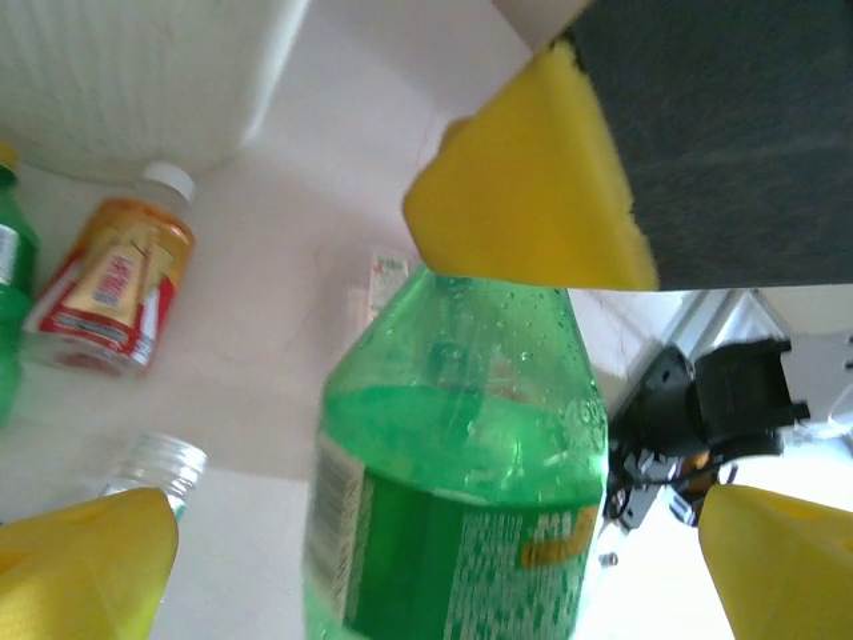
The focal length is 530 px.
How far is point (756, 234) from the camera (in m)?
0.067
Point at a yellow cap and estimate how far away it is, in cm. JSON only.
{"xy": [7, 152], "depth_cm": 29.2}
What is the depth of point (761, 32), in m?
0.059
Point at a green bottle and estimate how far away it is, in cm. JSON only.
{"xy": [460, 476], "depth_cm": 8.2}
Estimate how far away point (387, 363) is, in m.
0.095
